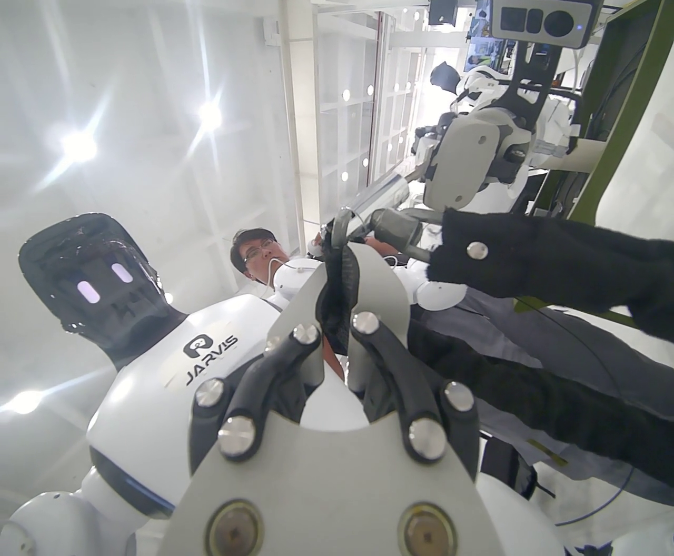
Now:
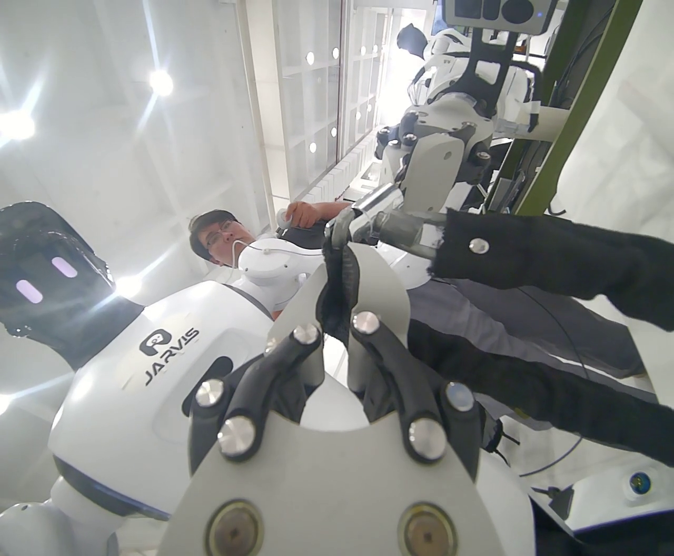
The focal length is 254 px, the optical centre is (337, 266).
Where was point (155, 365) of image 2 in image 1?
[196, 367]
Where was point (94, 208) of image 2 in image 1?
[141, 225]
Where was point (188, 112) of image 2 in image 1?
[232, 142]
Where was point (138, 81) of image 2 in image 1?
[190, 114]
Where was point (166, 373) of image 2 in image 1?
[206, 375]
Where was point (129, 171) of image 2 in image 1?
[176, 193]
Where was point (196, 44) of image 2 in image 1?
[244, 82]
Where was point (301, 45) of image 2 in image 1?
[339, 83]
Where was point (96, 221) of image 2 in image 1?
[142, 236]
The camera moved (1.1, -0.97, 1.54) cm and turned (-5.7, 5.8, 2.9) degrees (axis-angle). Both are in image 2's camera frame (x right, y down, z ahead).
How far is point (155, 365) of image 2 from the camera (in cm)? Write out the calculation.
Same point in image 1: (196, 367)
Lens distortion: too large to triangulate
Depth by eye ≈ 26.3 cm
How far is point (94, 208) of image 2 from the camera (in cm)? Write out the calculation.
Same point in image 1: (141, 225)
Lens distortion: too large to triangulate
Depth by eye ≈ 285.8 cm
